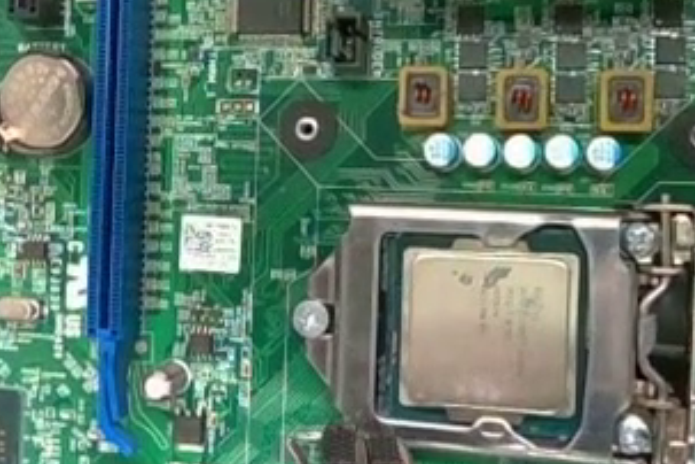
How wide is the cpu, for grasping purposes in centimetres? Leave out the unit.

3.2

please estimate depth for the cpu
I need it in centimetres. Leave out the unit.

17.0

